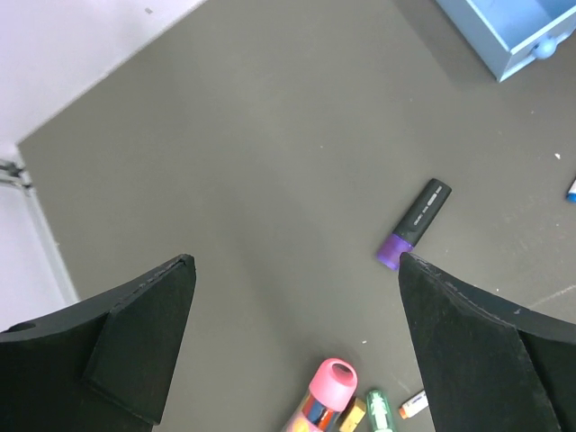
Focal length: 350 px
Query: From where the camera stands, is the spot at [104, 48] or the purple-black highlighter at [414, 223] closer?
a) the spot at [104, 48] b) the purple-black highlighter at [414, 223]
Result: b) the purple-black highlighter at [414, 223]
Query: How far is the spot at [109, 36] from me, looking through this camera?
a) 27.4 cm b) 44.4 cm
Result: b) 44.4 cm
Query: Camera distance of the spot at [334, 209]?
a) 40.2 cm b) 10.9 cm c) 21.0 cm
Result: a) 40.2 cm
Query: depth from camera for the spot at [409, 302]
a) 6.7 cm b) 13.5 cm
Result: b) 13.5 cm
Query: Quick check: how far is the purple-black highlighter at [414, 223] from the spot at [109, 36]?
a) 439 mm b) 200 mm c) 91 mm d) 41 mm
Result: a) 439 mm
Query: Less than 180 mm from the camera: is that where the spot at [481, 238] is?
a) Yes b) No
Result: b) No
